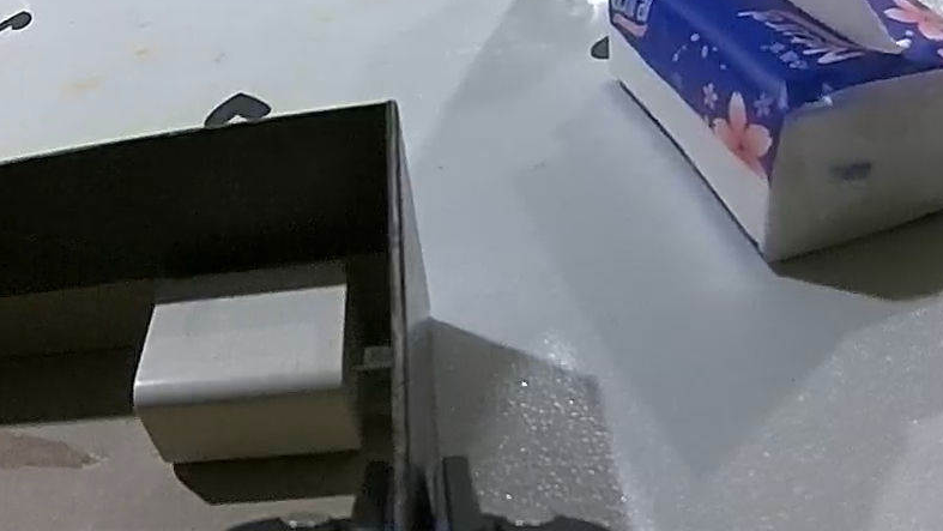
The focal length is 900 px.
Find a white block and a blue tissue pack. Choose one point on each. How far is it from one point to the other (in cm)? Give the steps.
White block: at (248, 376), depth ≈ 19.3 cm
Blue tissue pack: at (799, 80), depth ≈ 20.9 cm
Difference across the image ≈ 15.1 cm
Depth difference = 20.9 − 19.3 = 1.6 cm
Total distance = √(difference across the image² + depth difference²) = √(15.1² + 1.6²) = 15.2 cm
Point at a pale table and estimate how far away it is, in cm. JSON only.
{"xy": [703, 388], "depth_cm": 20.9}
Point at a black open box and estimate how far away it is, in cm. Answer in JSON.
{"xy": [44, 170], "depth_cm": 20.8}
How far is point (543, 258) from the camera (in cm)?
25.4
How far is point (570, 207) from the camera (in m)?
0.270
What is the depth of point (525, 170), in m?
0.288
